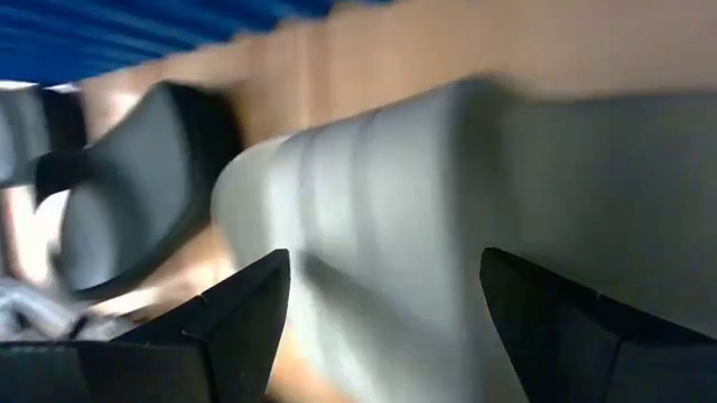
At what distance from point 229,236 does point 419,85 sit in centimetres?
10.6

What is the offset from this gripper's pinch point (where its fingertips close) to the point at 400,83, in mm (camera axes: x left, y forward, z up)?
(-5, 33, 67)

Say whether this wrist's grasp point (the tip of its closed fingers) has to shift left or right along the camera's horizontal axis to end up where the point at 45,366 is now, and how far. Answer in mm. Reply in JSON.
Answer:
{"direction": "left", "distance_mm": 40}

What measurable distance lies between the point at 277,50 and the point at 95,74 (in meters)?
0.182

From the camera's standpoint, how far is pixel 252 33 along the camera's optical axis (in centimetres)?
18.0

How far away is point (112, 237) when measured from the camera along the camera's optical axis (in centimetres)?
24.1

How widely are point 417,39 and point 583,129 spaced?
6.7cm

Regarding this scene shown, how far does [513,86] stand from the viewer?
121 mm

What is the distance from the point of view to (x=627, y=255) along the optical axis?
0.342ft

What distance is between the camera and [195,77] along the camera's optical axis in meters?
0.212

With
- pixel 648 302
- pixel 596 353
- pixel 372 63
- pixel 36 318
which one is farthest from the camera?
pixel 36 318

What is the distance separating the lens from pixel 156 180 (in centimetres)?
20.1

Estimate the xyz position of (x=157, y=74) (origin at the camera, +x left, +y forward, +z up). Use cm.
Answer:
(13.2, 23.3, 8.5)

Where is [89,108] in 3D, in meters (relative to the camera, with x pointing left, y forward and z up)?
(0.221, 0.292, 0.079)

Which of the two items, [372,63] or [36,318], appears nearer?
[372,63]

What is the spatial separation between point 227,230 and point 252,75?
8.1 cm

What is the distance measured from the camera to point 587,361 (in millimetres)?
66

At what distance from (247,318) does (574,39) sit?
12.0 cm

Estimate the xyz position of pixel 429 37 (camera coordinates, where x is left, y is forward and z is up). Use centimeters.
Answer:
(-2.5, 13.4, 6.2)

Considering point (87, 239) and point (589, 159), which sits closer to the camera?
point (589, 159)

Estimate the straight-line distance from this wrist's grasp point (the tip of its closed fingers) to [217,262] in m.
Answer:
0.154

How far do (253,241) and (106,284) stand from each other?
0.163 meters

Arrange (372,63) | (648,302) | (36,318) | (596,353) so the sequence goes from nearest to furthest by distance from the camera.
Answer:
1. (596,353)
2. (648,302)
3. (372,63)
4. (36,318)

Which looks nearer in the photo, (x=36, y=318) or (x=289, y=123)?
(x=289, y=123)

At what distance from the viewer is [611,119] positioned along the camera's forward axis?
4.02 inches

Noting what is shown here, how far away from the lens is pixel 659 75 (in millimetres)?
100

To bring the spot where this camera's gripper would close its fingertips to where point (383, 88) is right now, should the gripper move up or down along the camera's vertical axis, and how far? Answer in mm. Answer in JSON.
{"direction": "up", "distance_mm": 66}
